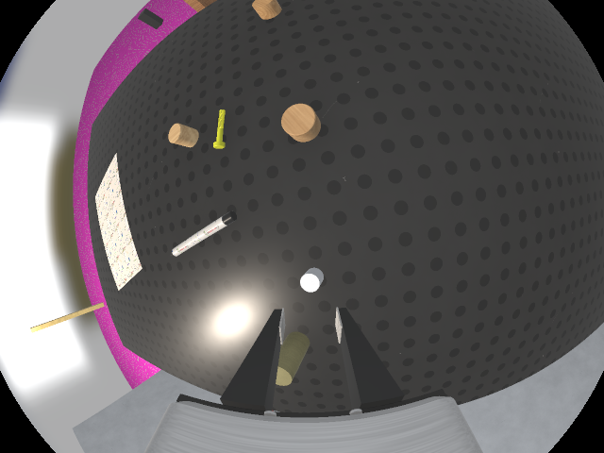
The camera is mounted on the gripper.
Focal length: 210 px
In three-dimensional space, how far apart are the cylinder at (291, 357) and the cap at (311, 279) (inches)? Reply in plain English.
Estimated: 3.5 inches.

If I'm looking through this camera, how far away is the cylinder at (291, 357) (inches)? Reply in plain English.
It's about 7.4 inches away.

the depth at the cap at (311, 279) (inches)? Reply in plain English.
I'd estimate 7.9 inches.

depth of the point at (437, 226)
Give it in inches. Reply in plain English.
Maybe 7.0 inches.

